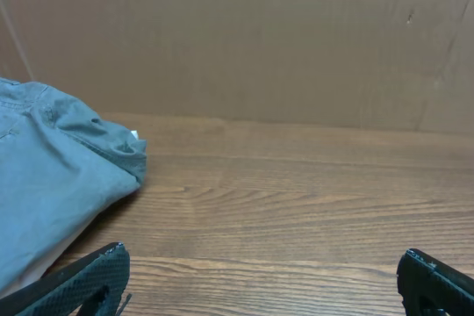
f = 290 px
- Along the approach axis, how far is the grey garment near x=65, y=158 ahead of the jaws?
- Approximately 19.1 centimetres.
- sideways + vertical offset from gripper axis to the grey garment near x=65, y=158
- Left 20.7 centimetres / down 5.6 centimetres.
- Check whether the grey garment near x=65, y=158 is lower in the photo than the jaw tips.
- No.
